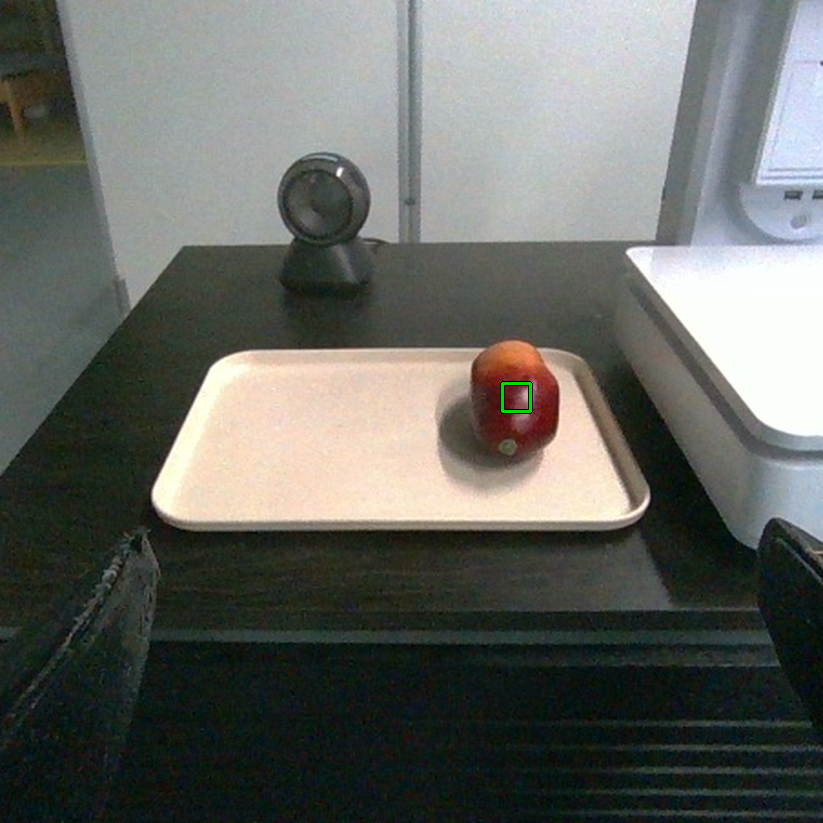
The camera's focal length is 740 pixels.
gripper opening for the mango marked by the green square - 0.06 m
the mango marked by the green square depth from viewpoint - 0.46 m
